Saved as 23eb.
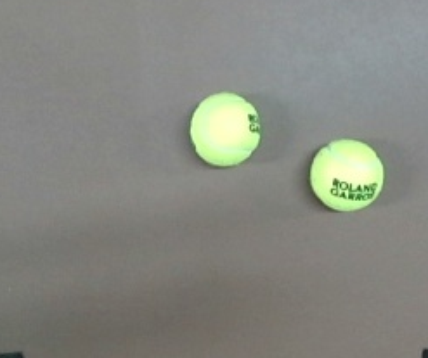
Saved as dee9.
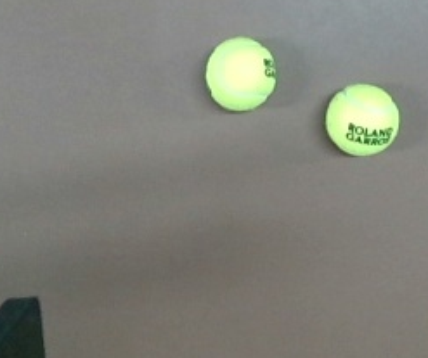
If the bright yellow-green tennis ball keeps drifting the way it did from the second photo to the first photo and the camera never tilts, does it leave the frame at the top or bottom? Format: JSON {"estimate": "bottom"}
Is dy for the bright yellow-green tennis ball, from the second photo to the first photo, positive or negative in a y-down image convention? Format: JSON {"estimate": "positive"}
